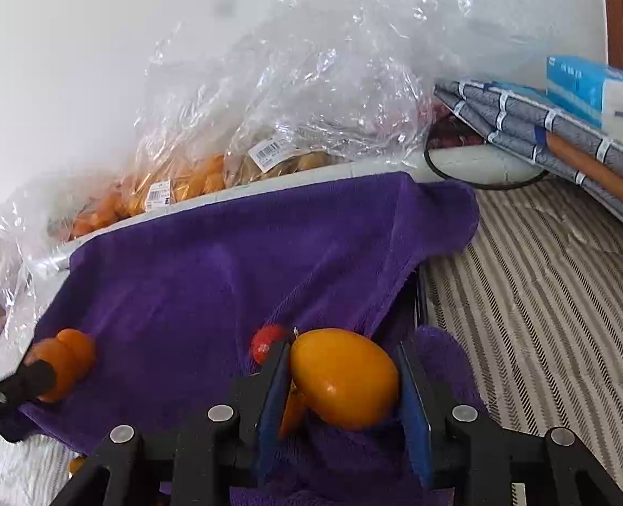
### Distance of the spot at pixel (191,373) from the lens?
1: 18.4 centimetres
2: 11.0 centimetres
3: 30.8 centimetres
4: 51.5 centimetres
1

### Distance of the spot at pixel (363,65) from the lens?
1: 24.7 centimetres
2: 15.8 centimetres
1

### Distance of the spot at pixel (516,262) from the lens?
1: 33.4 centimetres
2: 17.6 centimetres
2

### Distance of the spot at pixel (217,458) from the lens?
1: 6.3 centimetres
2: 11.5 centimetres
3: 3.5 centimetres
1

